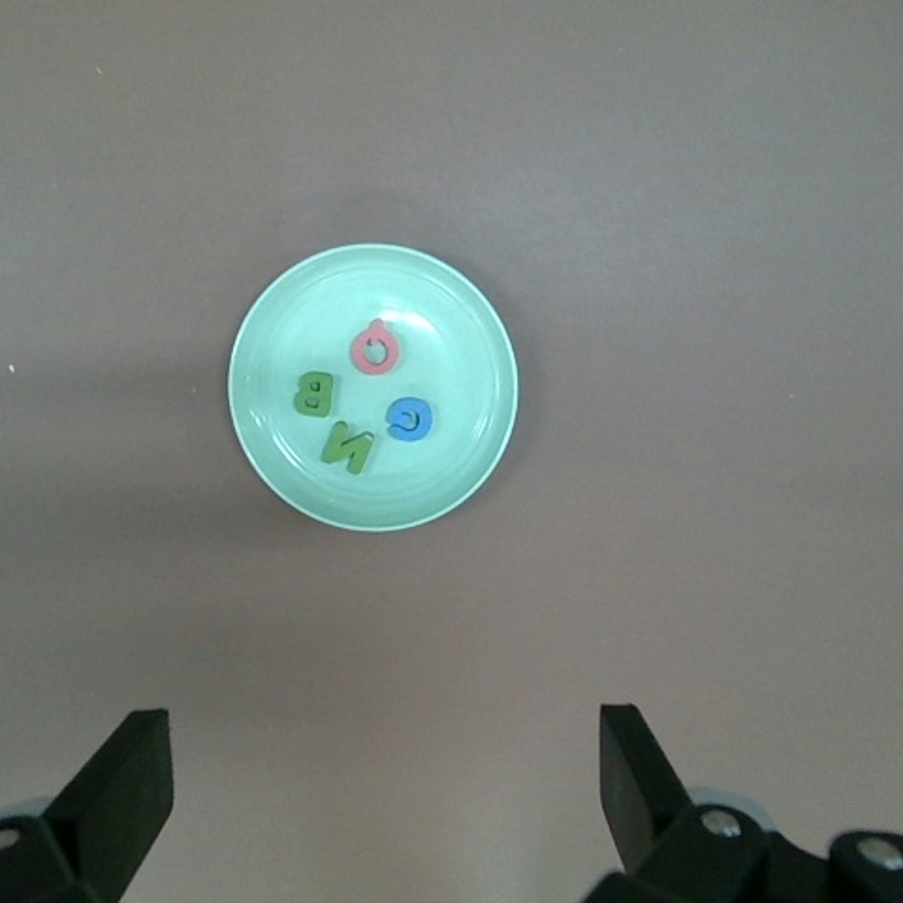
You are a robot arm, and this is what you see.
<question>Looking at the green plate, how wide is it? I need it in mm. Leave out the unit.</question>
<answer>198</answer>
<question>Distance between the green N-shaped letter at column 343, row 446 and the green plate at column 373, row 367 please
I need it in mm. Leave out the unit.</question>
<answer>61</answer>
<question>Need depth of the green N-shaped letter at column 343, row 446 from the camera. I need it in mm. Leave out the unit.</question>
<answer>525</answer>
